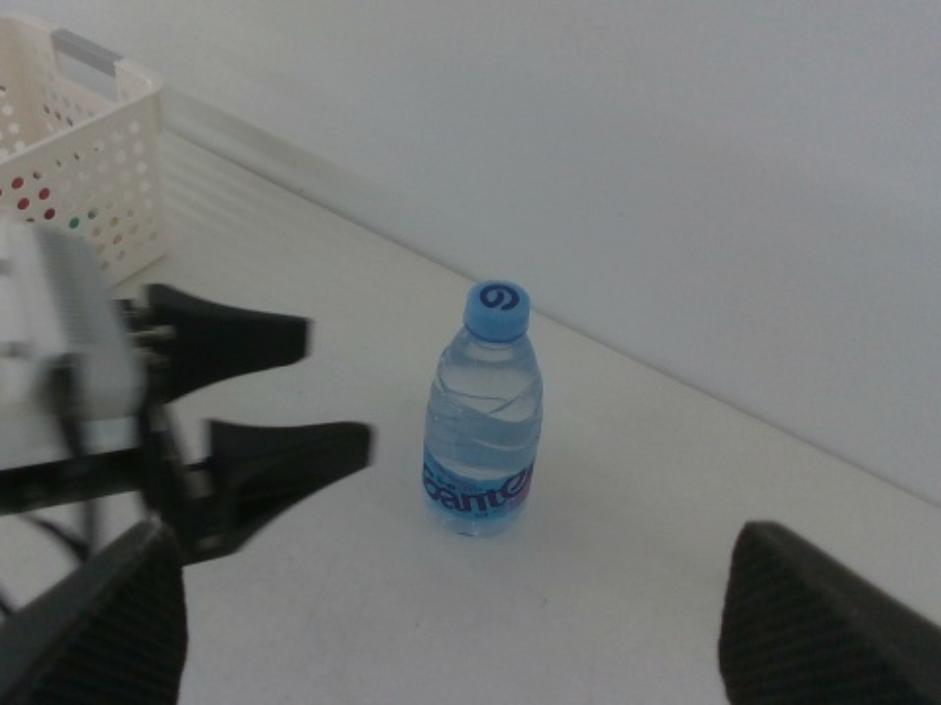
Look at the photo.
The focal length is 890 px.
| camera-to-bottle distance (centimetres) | 45 |
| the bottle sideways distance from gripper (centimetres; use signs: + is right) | +3 |
